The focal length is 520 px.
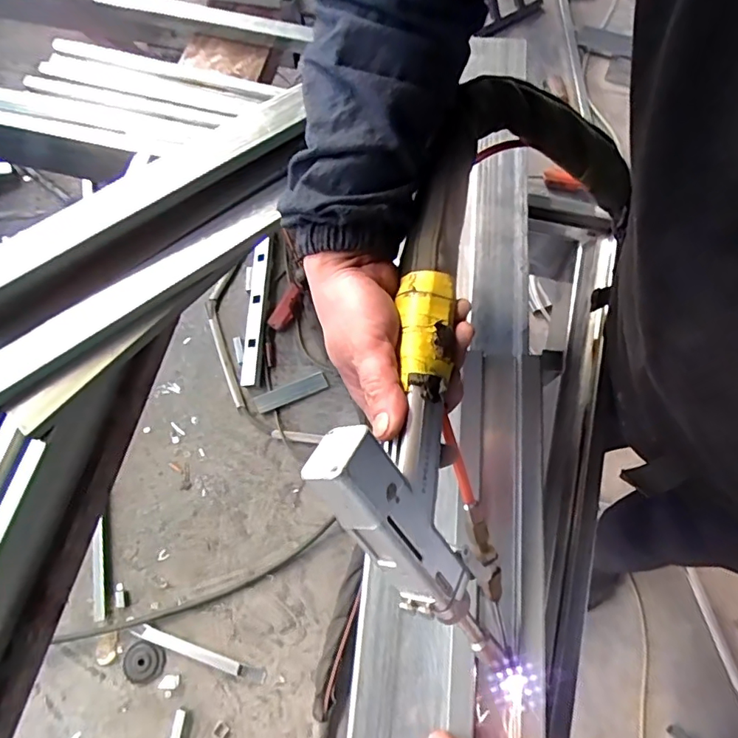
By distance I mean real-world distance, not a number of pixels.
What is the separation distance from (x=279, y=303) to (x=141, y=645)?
90.8 cm

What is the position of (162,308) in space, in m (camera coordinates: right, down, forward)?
(-0.245, -0.071, 0.611)

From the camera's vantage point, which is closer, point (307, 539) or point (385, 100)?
point (385, 100)

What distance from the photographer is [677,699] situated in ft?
3.75

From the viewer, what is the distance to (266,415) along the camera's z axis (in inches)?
54.35

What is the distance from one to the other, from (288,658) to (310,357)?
2.452ft

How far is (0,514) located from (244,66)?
0.78 metres

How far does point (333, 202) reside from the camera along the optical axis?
34.2cm

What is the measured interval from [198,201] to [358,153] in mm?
339

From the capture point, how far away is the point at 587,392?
596 mm

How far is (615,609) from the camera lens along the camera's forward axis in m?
1.20

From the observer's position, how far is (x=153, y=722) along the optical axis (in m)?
1.17

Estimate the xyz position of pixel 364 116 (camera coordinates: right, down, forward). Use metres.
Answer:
(-0.003, -0.169, 0.347)

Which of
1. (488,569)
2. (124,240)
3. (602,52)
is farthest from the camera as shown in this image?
(602,52)

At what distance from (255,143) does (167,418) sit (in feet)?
3.13

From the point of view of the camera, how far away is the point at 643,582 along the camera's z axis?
1.23m

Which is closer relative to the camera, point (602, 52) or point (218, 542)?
point (218, 542)

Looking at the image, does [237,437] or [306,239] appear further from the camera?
[237,437]

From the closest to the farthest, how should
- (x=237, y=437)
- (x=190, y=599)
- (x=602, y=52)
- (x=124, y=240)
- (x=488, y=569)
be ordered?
1. (x=488, y=569)
2. (x=124, y=240)
3. (x=190, y=599)
4. (x=237, y=437)
5. (x=602, y=52)

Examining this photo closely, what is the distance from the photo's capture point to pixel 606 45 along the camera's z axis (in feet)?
5.78

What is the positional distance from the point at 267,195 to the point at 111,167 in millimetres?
311

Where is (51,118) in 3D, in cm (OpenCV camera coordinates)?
(-47.7, -37.6, 77.3)

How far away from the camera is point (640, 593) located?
47.86 inches
